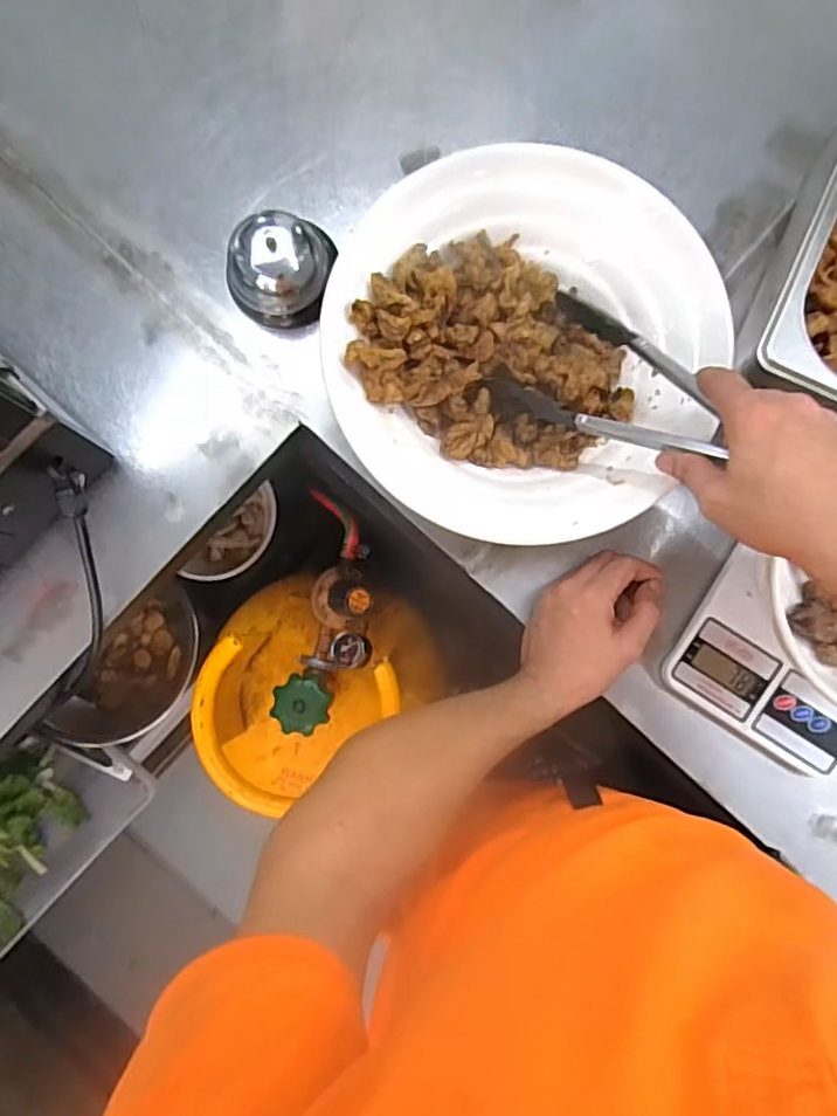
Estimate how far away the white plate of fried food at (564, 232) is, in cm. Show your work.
Edges: (320, 342), (733, 342)
Physical span ≈ 31.2 cm
Span in the image = 733 − 320 = 413 px
Focal length ≈ 670 px
Depth = focal length × physical span ÷ span in the image = 670 × 31.2 ÷ 413 = 50.6 cm
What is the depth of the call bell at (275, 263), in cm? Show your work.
Edges: (279, 210), (279, 331)
Physical span ≈ 9.8 cm
Span in the image = 331 − 210 = 121 px
Depth = focal length × physical span ÷ span in the image = 670 × 9.8 ÷ 121 = 54.3 cm
